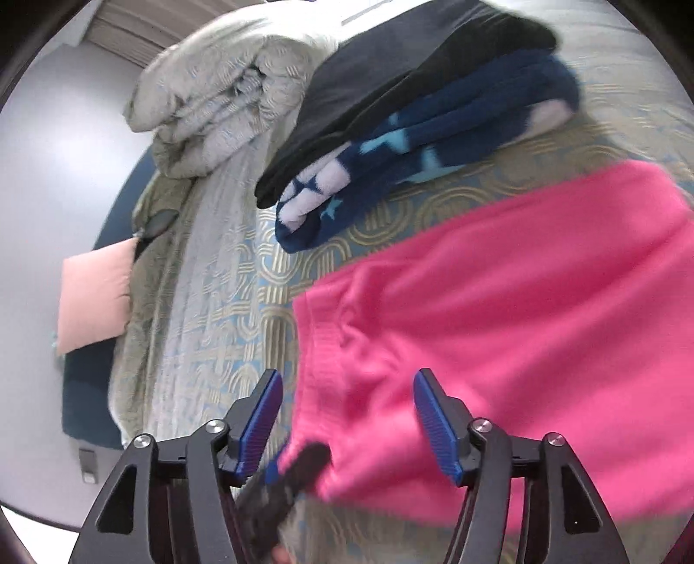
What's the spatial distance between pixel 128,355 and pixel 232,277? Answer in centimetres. 53
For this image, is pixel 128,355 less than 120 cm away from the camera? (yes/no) Yes.
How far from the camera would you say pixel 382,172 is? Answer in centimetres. 17
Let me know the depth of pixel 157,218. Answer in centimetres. 73
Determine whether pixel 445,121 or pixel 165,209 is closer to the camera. pixel 445,121
